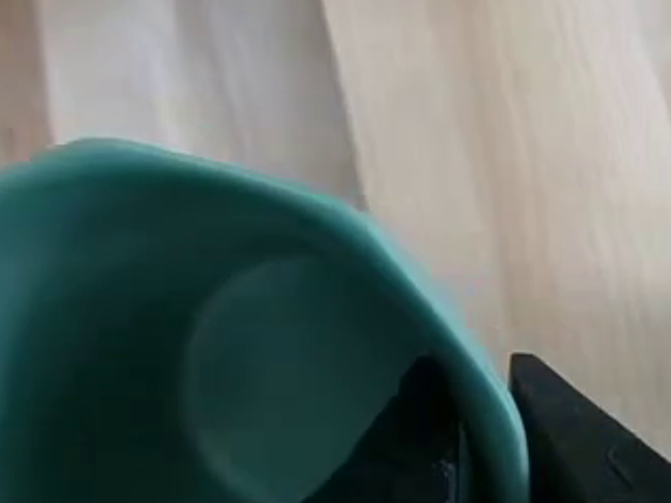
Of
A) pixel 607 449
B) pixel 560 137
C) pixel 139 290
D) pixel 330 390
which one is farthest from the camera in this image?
pixel 560 137

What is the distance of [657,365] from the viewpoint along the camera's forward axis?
237 millimetres

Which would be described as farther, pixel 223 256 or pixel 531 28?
pixel 531 28

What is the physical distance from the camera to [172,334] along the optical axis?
0.148m

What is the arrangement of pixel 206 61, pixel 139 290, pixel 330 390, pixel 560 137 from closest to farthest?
1. pixel 139 290
2. pixel 330 390
3. pixel 560 137
4. pixel 206 61

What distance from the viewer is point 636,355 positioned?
238 millimetres

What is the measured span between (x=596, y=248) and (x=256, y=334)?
15.1cm

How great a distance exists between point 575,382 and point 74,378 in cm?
17.3

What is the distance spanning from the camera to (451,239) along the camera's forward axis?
24.9 cm

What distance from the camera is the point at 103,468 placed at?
137 mm

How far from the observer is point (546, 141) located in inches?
10.12

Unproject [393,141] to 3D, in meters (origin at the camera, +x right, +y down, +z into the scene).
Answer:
(0.022, -0.041, 0.257)

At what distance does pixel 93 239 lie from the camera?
0.108 metres

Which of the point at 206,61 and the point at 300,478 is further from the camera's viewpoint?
the point at 206,61

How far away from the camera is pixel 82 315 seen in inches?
4.88

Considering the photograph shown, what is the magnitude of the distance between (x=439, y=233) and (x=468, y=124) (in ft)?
0.147

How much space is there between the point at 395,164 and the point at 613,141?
0.283ft

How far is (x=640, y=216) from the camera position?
0.821 ft

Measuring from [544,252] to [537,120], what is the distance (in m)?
0.052

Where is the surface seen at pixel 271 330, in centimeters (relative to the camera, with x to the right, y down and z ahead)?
(-1.3, 1.7, 15.1)

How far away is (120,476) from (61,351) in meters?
0.031

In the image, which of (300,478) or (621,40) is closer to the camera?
(300,478)

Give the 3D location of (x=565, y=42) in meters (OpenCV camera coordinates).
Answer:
(0.092, -0.083, 0.266)
